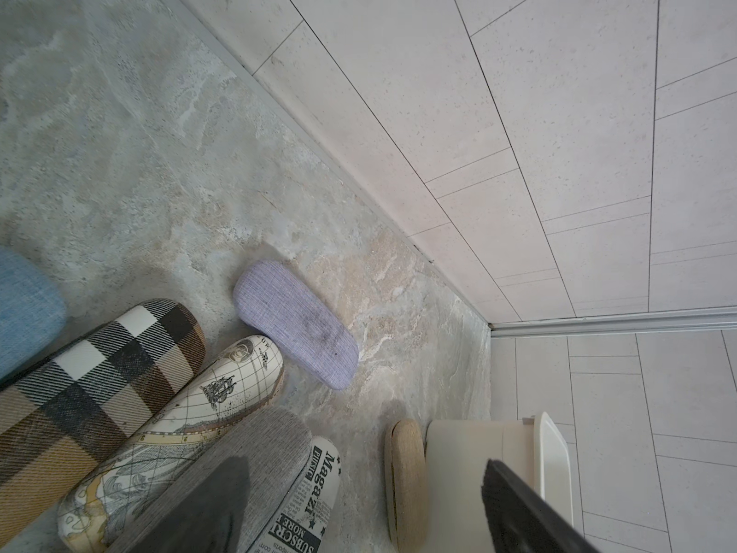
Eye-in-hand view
### how far away is point (379,78) from point (149,503)
I need it in meters. Round it.
distance from point (149,503) to point (379,78) is roughly 0.39m

### Q: distance between point (594,439) and point (119,344)? I need it in meters. Round it.
The distance separating point (594,439) and point (119,344) is roughly 0.84m.

### closest to cam between point (594,439) and point (119,344)?
Comparing point (594,439) with point (119,344), the nearer to the camera is point (119,344).

### What's the camera depth reading for point (714,65)? I need it in meters. Round it.
Point (714,65) appears at a camera distance of 0.28m.

